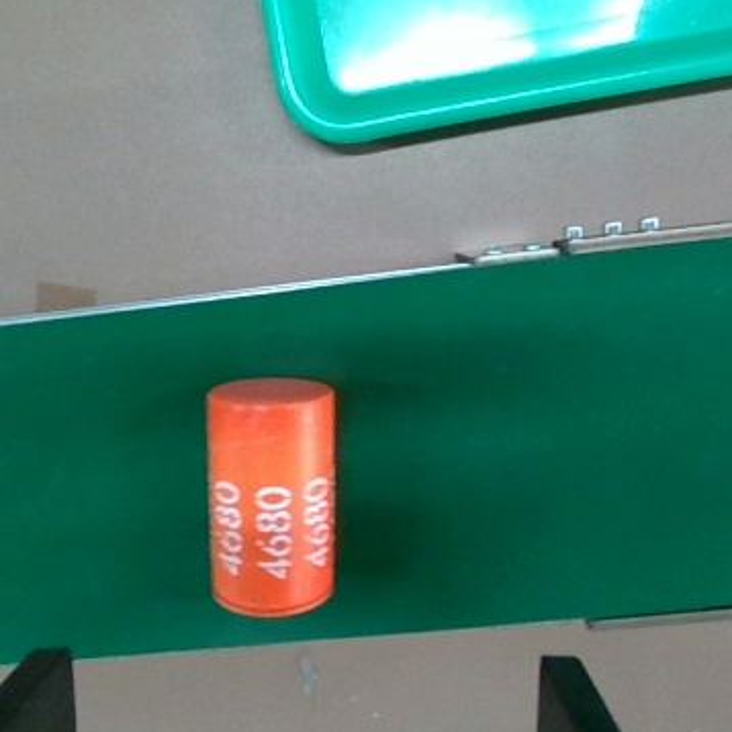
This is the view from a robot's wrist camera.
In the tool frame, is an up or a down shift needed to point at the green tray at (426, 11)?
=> up
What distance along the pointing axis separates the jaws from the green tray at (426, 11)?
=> 205 mm
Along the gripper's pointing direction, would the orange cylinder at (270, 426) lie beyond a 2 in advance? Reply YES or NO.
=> YES
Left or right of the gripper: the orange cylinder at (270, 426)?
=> left
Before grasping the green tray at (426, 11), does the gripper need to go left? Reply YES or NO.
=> NO
